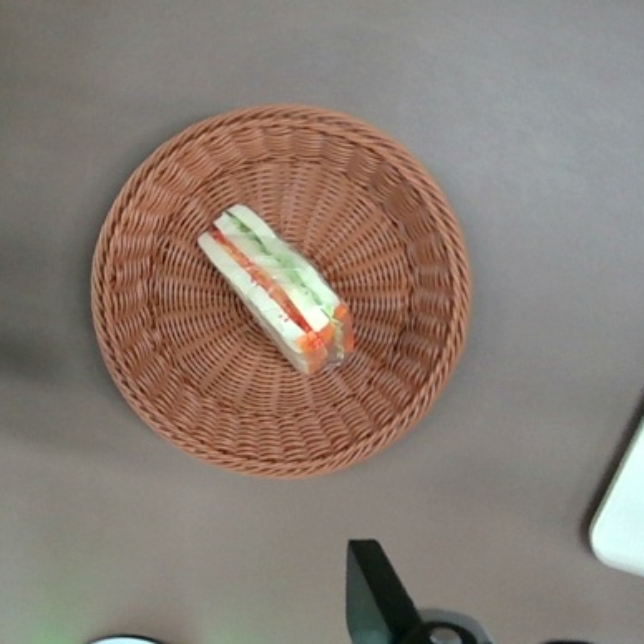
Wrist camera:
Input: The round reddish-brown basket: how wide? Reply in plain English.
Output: The real width of the round reddish-brown basket is roughly 11.4 inches.
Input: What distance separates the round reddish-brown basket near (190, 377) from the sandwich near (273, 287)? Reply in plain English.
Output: The sandwich lies at a distance from the round reddish-brown basket of about 5.7 inches.
